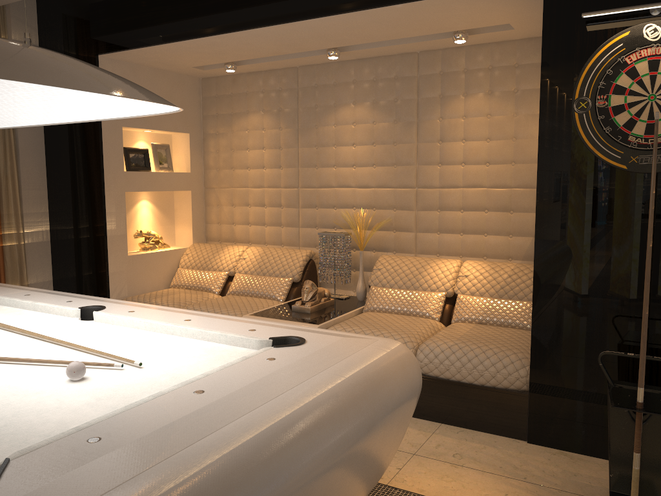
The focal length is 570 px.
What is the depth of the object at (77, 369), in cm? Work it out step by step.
Opposite edges: (65, 371), (85, 371)
True size ≈ 6.0 cm
Size in pixels = 85 - 65 = 20 px
Depth = focal length × true size / size in pixels = 570 × 6.0 / 20 = 171.0 cm
